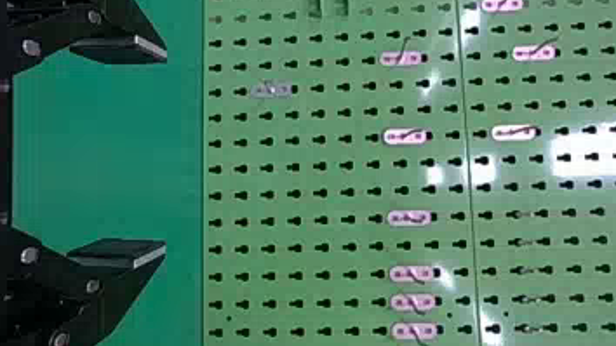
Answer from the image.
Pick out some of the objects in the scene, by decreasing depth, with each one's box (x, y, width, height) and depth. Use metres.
1. pink pegboard hook: [379, 50, 44, 16], 0.723 m
2. pink pegboard hook: [383, 129, 47, 17], 0.709 m
3. pink pegboard hook: [513, 43, 44, 20], 0.709 m
4. pink pegboard hook: [491, 123, 50, 18], 0.696 m
5. pink pegboard hook: [386, 210, 46, 18], 0.695 m
6. pink pegboard hook: [390, 266, 45, 17], 0.680 m
7. pink pegboard hook: [390, 294, 47, 19], 0.673 m
8. pink pegboard hook: [392, 322, 47, 19], 0.669 m

